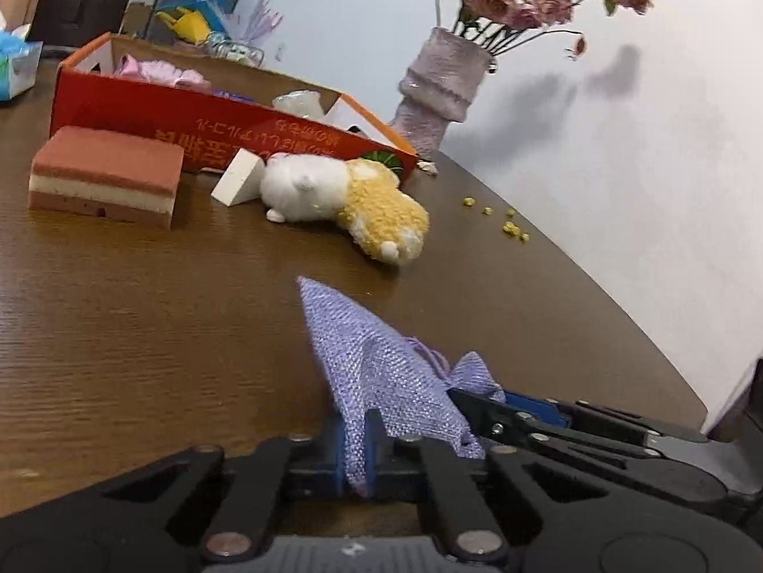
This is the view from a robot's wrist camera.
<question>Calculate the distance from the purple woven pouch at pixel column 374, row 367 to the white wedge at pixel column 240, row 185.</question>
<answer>19.9 cm</answer>
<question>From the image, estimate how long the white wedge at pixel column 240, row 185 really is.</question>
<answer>4.3 cm</answer>
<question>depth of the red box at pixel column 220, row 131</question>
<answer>29.5 cm</answer>
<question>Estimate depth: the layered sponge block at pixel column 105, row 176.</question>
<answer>20.8 cm</answer>
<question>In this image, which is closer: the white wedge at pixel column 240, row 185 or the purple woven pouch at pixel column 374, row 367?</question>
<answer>The purple woven pouch</answer>
